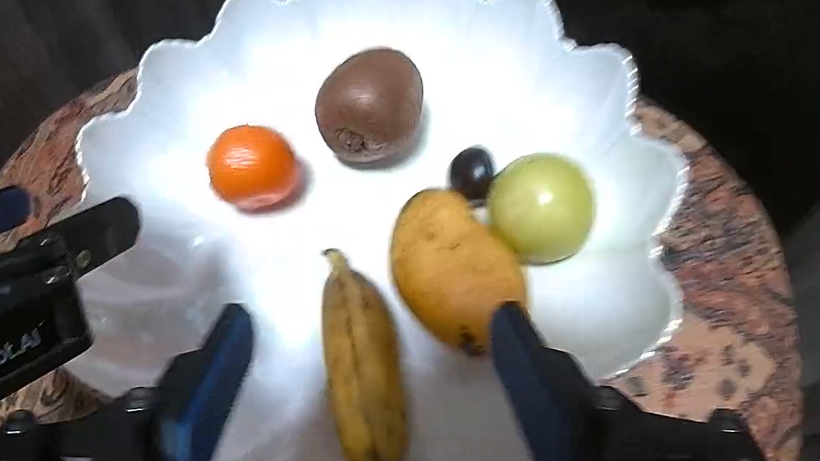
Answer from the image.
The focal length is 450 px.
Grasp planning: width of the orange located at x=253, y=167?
4.3 centimetres.
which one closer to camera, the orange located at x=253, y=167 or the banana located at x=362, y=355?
The banana.
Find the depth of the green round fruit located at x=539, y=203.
17.1 centimetres.
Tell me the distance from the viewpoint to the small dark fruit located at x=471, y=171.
20.6 centimetres.
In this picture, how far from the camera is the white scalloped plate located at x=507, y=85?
23.6 centimetres.
